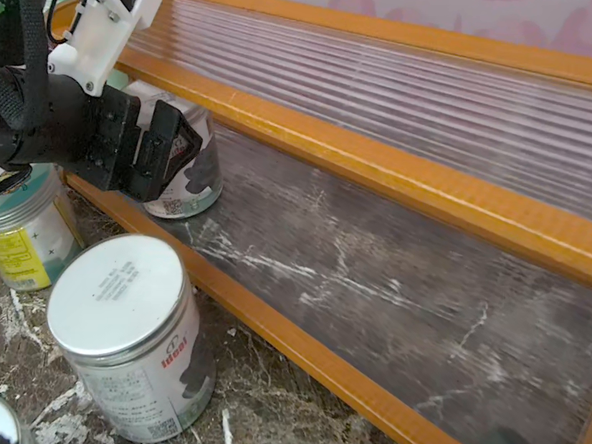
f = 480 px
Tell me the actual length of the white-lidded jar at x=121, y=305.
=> Approximately 12.6 cm.
